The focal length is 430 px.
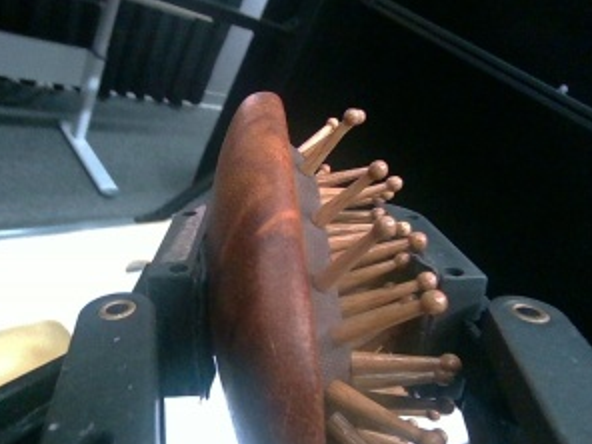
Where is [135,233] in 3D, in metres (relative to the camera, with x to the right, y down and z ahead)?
(-0.213, 0.015, 0.555)

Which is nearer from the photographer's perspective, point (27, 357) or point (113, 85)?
point (27, 357)

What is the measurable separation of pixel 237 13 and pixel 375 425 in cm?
131.8

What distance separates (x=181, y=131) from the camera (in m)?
2.254

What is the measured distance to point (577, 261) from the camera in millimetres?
1025

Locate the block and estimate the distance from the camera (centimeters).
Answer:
(1, 349), 22.8 centimeters

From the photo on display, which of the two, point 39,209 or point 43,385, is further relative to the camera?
point 39,209

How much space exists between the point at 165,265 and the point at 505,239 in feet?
3.795

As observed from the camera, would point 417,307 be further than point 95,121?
No

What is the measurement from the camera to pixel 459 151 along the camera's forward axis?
1160 millimetres

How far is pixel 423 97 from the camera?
47.28 inches

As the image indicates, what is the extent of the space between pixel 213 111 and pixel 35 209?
155.5 centimetres

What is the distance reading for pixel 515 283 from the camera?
3.610 ft

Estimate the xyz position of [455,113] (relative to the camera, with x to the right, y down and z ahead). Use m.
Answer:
(0.405, -0.280, 1.155)

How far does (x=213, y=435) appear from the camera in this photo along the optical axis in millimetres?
369

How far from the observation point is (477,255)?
114.9 centimetres

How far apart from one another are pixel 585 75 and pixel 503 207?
324 millimetres

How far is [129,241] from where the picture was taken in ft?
1.754
